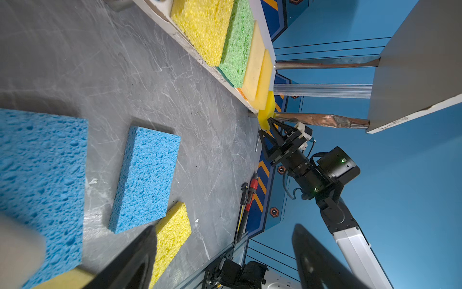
1. If this photo were rotated 180 degrees, would the green sponge located at (236, 49) end up to the left or right of the blue sponge located at (151, 148)?
a: left
b: right
a
2. Which way, right or left in the camera's view, would the blue sponge located at (151, 148) move if kicked on the side turned away from the green sponge located at (236, 49)?
a: right
b: left
a
